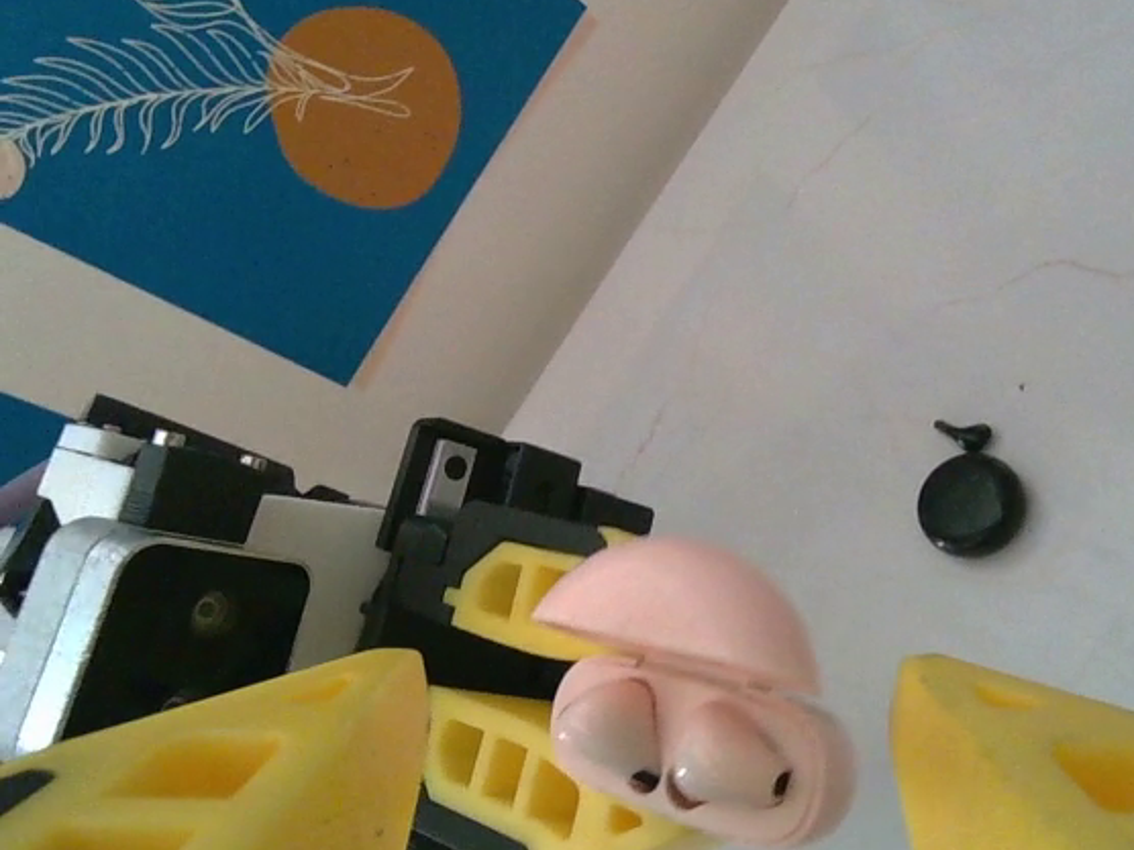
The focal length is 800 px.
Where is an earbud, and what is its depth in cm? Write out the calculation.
Pixel: (727, 763)
Edge pixels: (682, 738), (786, 794)
Apparent span = √((786 - 682)² + (794 - 738)²) = 118 px
Real span ≈ 1.6 cm
Depth = focal length · real span / apparent span = 800 · 1.6 / 118 = 10.8 cm
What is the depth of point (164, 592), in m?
0.136
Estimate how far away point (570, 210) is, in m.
0.785
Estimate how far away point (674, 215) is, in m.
0.706
